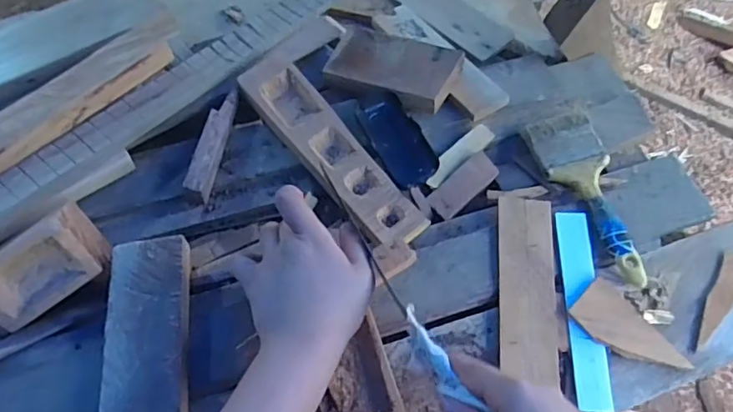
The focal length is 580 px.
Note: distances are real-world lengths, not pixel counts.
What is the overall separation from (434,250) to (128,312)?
0.933 ft

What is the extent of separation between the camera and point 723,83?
1.64 m

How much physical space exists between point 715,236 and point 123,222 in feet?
1.96

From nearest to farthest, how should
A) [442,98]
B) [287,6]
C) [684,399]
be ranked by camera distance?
1. [442,98]
2. [287,6]
3. [684,399]

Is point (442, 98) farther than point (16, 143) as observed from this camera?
Yes

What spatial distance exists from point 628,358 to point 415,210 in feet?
0.77

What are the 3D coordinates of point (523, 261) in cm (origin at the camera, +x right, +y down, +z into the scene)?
(15.0, 5.3, 55.1)

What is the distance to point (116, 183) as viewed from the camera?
59.0cm

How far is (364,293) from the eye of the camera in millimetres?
437

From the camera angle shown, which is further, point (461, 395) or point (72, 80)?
point (72, 80)

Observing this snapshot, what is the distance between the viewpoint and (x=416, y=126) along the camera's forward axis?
0.61 meters

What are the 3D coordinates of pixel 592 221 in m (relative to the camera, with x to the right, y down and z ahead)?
(0.224, 0.015, 0.573)

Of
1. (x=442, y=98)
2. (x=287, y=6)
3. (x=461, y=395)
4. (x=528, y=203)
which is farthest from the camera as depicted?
(x=287, y=6)

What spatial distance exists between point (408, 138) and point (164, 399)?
1.131ft

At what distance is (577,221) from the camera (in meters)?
0.57

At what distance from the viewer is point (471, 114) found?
629 mm

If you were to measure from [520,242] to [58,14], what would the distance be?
0.61 m

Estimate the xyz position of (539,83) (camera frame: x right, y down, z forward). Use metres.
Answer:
(0.205, -0.144, 0.681)

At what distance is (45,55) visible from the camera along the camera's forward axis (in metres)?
0.66

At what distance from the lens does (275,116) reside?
613 millimetres

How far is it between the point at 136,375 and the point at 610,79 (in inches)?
23.80

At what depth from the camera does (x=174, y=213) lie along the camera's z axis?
23.15 inches

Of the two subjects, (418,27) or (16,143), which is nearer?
(16,143)
